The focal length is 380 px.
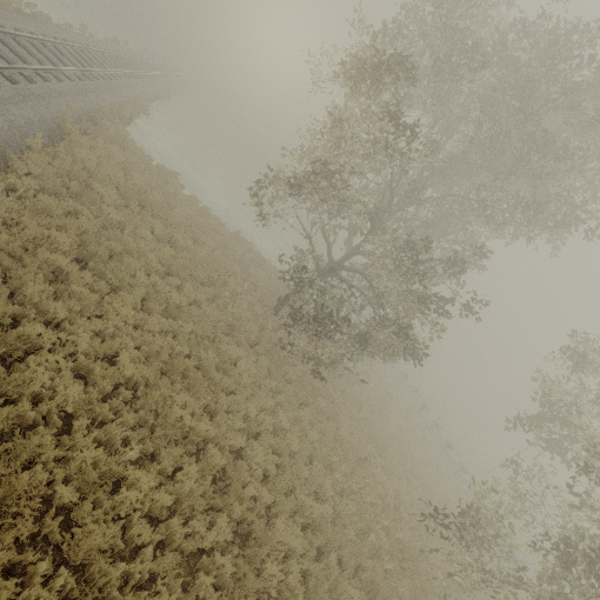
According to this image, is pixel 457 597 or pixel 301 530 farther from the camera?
pixel 457 597

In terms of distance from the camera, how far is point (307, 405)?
15201 millimetres

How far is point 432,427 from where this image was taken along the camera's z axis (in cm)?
3083

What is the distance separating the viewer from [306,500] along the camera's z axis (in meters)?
9.99

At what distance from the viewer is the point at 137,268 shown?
11270mm

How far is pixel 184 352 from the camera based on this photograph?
10.6 meters

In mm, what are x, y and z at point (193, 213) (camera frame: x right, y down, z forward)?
(-5231, -4265, 18568)

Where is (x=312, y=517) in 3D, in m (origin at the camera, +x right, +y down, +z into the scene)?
(0.33, 5.73, 9.97)

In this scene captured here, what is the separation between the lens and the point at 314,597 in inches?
321

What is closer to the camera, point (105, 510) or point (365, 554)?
point (105, 510)

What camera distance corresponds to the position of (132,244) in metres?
11.9

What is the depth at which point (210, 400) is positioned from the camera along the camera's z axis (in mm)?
9987

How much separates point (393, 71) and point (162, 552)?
12615 mm

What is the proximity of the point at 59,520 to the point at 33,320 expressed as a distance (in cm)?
392

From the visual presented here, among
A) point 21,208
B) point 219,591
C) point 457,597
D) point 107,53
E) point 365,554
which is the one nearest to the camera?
point 219,591

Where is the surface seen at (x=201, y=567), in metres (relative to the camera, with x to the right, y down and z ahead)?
(-1.78, 4.84, 6.85)

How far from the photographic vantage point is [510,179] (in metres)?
14.0

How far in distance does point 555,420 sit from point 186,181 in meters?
23.4

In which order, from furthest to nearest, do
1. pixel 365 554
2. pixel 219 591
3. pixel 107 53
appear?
pixel 107 53
pixel 365 554
pixel 219 591

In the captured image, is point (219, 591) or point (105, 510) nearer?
point (105, 510)

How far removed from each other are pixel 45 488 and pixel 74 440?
44.7 inches

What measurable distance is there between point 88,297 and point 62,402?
8.92 feet
